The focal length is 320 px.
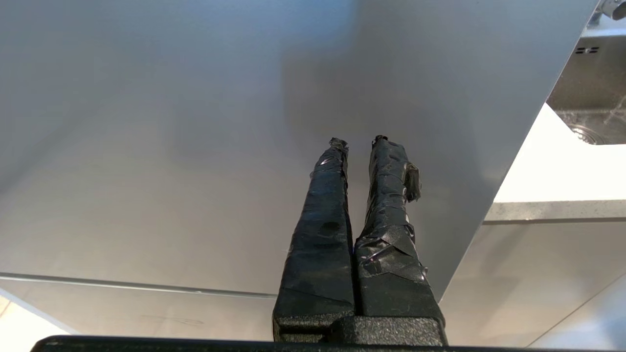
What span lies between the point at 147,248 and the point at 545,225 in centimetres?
50.2

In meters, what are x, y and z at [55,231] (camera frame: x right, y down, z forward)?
(-0.258, 0.050, 0.313)

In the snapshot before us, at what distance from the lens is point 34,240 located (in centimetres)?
33.0

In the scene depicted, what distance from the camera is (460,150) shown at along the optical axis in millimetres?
202

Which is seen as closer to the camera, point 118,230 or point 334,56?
point 334,56

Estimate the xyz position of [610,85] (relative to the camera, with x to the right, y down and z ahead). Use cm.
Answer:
(75.8, -24.5, 81.3)

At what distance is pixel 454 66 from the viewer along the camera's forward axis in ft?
0.537

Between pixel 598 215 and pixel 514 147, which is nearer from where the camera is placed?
pixel 514 147

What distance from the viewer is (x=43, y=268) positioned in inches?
14.86

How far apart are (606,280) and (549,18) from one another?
627 millimetres

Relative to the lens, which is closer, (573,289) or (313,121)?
(313,121)

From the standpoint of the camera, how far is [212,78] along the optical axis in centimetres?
17.9

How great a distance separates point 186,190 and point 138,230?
91 millimetres

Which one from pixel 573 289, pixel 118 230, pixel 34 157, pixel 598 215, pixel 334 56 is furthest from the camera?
pixel 573 289

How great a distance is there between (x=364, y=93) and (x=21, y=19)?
0.184m

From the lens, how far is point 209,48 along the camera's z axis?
0.548 feet

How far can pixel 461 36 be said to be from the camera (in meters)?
0.153

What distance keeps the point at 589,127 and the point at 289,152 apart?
3.125 ft

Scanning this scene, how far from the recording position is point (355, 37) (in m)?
0.157

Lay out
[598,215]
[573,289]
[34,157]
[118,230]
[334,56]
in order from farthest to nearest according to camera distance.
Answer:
[573,289]
[598,215]
[118,230]
[34,157]
[334,56]

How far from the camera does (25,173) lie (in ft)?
0.830

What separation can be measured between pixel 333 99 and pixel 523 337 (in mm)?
878

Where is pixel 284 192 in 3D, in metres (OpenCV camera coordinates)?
(-0.023, 0.009, 0.242)
